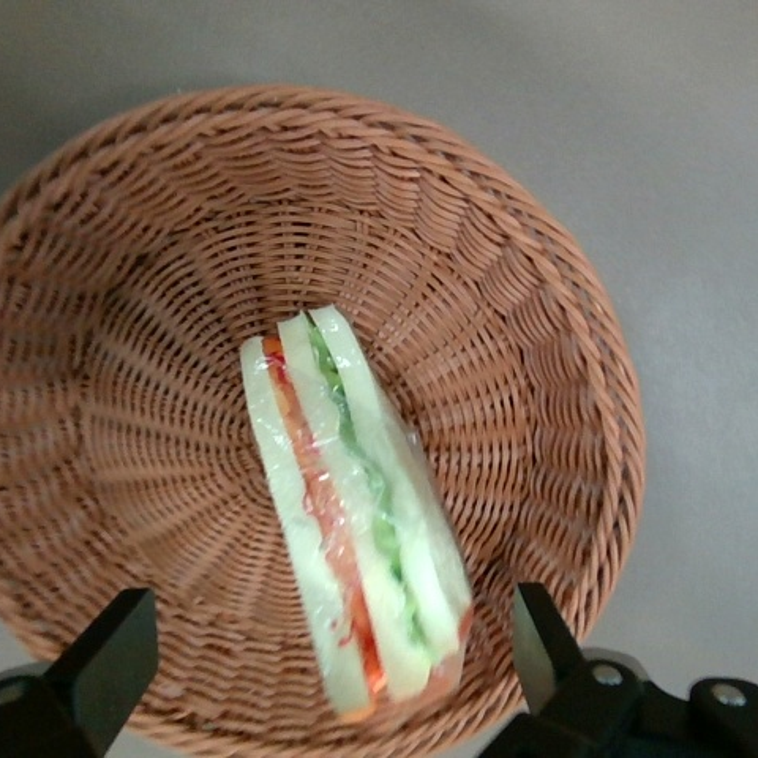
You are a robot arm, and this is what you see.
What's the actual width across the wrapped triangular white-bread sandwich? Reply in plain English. Just about 2.1 inches.
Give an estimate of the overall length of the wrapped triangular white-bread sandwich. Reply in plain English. close to 5.9 inches
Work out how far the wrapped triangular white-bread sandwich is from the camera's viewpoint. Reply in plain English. 8.2 inches, roughly.
